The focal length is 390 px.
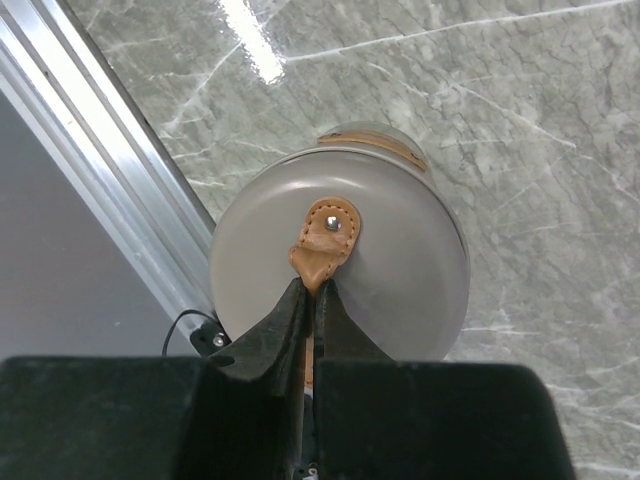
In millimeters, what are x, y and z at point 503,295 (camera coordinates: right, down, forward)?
(141, 46, 313)

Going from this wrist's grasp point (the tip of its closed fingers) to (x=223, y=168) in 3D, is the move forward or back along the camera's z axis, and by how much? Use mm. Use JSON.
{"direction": "forward", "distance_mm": 163}

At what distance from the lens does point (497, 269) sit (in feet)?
1.00

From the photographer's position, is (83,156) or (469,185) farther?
(83,156)

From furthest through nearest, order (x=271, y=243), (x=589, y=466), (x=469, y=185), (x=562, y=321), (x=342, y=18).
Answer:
(x=589, y=466) > (x=562, y=321) > (x=469, y=185) > (x=342, y=18) > (x=271, y=243)

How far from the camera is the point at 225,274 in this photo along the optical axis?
0.15m

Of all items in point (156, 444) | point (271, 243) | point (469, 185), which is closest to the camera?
point (156, 444)

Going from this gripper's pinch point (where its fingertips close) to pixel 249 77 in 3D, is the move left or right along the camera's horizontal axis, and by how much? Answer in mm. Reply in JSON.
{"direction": "left", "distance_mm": 51}

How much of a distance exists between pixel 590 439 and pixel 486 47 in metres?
0.35

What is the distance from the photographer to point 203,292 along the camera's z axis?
358 mm

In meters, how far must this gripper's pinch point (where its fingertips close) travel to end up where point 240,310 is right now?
0.03

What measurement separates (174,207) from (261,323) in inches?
10.35

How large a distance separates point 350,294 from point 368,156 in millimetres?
51

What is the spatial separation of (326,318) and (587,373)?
1.074 ft

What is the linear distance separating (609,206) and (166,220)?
34.4 centimetres

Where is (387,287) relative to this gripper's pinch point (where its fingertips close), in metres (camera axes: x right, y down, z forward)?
(0.027, 0.000, -0.004)

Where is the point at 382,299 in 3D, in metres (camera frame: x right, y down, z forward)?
(0.020, 0.023, 0.147)

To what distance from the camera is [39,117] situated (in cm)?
32.1

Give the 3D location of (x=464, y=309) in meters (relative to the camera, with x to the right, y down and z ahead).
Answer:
(0.054, 0.028, 0.153)

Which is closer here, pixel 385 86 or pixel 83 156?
pixel 385 86

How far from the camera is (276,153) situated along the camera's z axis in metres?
0.30

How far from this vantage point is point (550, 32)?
0.800 feet

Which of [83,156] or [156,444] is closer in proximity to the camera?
[156,444]

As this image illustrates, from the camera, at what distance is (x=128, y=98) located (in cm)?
30.4

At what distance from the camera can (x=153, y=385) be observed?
32 mm

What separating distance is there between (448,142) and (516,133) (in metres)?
0.04

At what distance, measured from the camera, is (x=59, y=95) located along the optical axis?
0.31 metres
